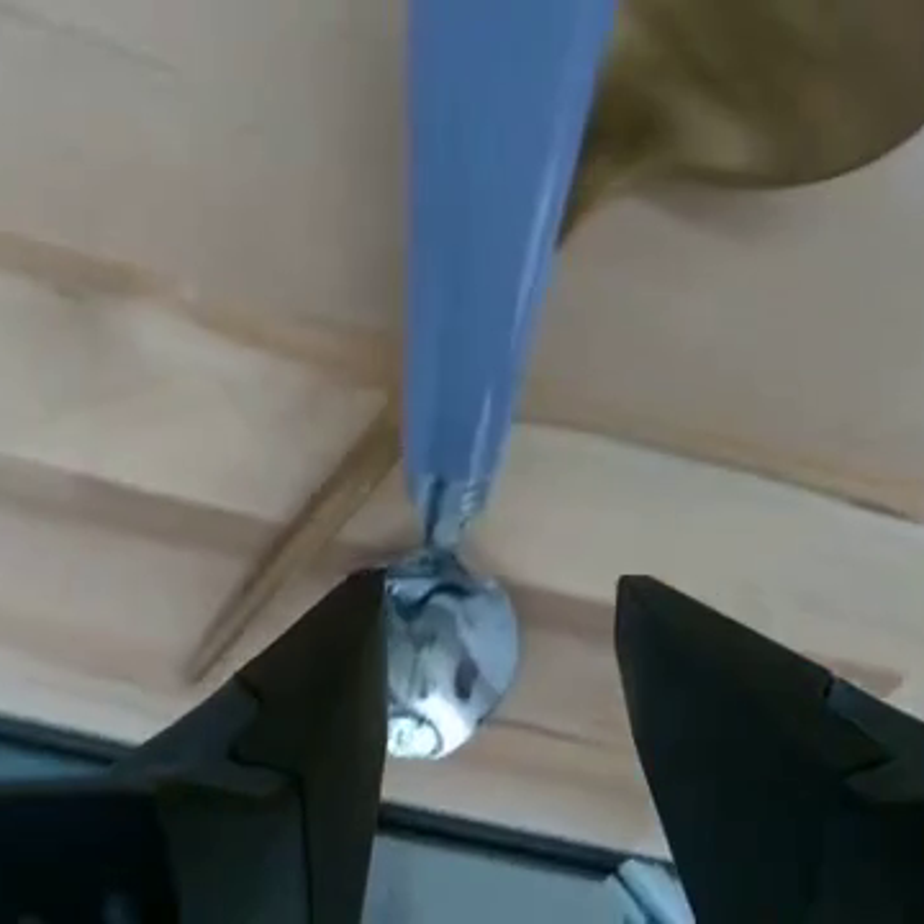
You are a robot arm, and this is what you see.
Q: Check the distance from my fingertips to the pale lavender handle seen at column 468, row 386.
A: about 3.0 centimetres
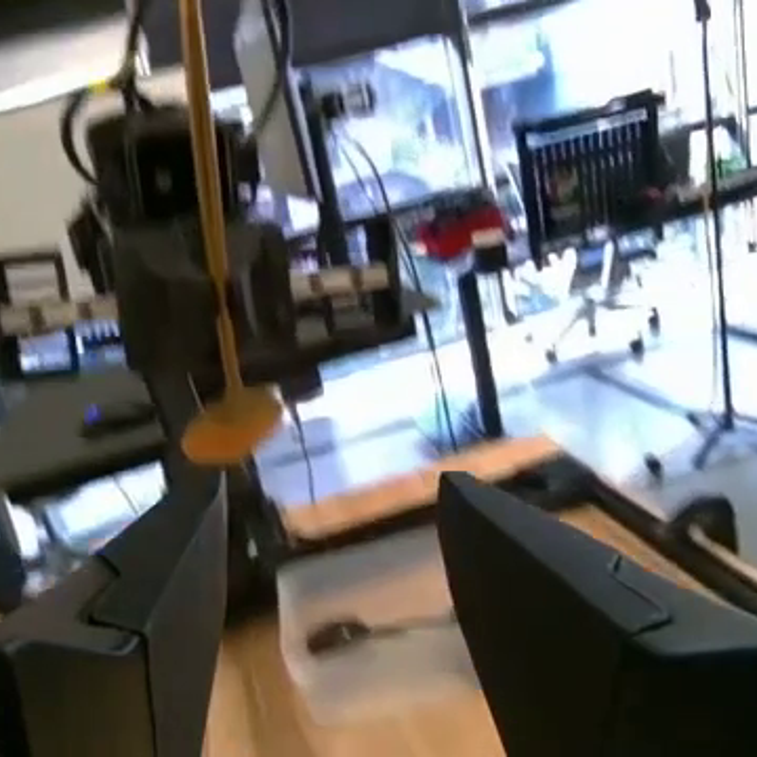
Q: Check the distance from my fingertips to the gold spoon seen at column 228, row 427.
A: about 15.8 centimetres
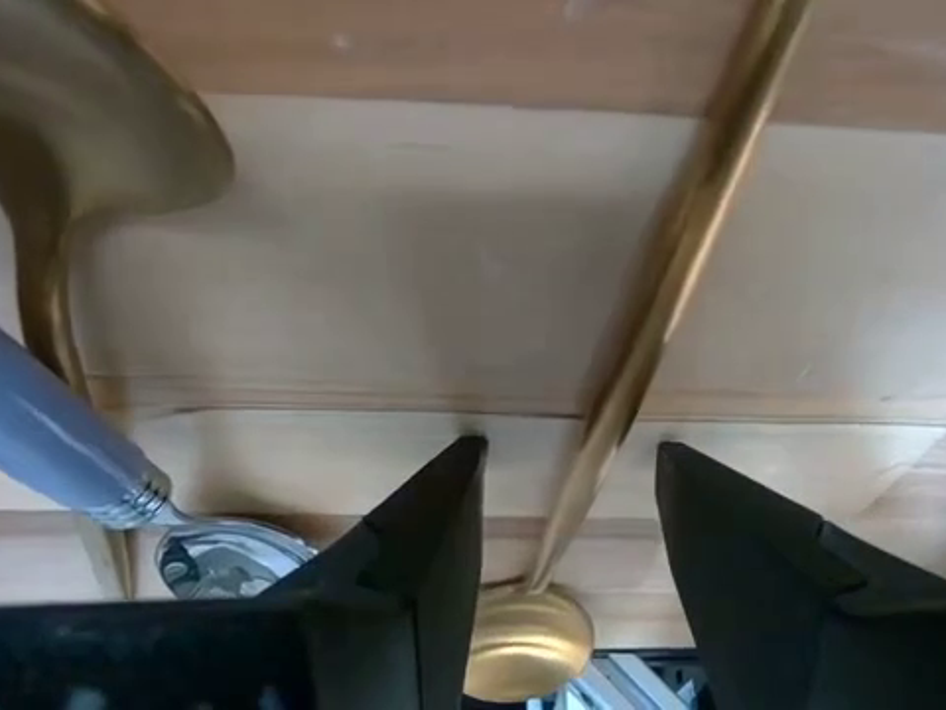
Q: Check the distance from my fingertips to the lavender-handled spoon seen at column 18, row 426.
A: about 7.9 centimetres
